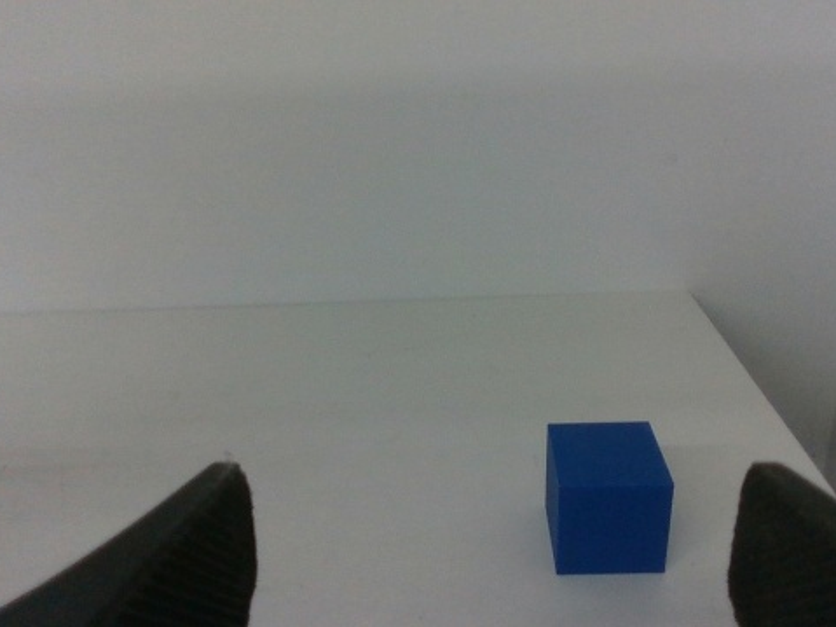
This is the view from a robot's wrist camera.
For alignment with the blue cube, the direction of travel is right.
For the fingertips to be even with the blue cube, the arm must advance 192mm.
